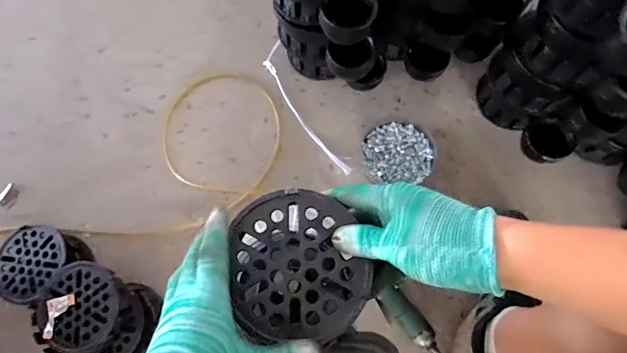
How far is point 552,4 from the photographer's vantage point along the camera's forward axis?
1.774 ft

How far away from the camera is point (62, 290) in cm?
63.2

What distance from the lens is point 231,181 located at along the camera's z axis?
770mm

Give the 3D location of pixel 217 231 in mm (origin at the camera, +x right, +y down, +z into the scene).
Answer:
(-79, 45, 336)

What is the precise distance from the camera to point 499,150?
2.562 ft

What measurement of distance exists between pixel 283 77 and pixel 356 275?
0.55m

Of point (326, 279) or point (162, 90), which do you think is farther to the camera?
point (162, 90)

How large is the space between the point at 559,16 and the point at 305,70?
0.43 m

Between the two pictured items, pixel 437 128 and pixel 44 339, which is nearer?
pixel 44 339

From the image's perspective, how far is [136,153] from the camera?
0.78 metres

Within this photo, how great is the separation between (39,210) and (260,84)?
1.574ft

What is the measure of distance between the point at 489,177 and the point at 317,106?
1.118ft

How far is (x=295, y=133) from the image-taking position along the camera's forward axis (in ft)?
2.62

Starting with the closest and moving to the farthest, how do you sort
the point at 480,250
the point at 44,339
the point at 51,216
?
the point at 480,250
the point at 44,339
the point at 51,216

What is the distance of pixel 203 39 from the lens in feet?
2.85

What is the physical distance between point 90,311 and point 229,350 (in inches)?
17.27

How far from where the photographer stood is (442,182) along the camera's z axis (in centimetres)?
75.0

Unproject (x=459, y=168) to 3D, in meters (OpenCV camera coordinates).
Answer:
(0.264, -0.015, 0.762)

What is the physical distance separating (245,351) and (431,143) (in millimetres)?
560

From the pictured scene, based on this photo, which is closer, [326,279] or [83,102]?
[326,279]

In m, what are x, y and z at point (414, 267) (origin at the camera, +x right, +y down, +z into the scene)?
(0.075, 0.068, 0.315)

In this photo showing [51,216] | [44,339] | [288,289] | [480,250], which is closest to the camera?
[480,250]

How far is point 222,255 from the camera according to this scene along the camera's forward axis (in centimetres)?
33.1
